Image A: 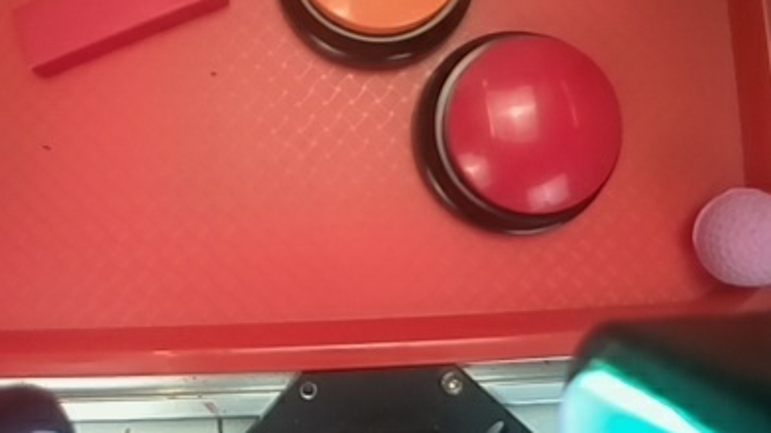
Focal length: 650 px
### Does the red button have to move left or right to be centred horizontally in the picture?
Left.

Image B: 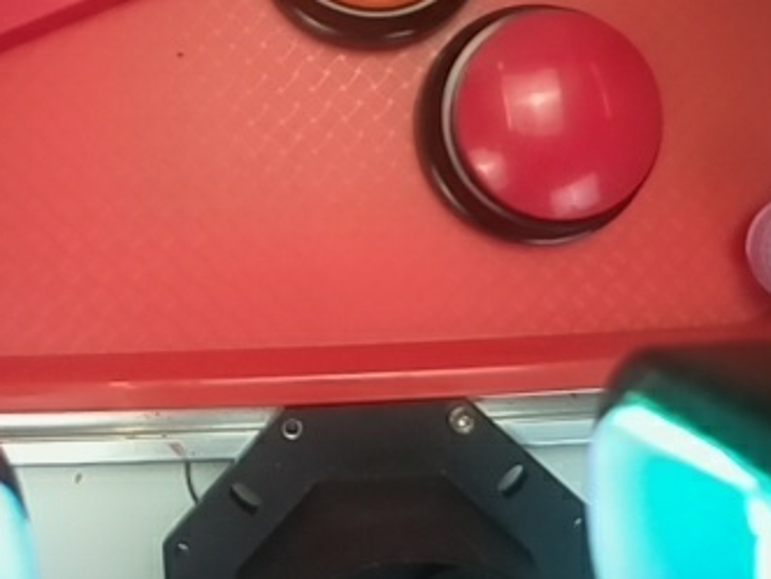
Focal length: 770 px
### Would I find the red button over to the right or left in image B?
Right.

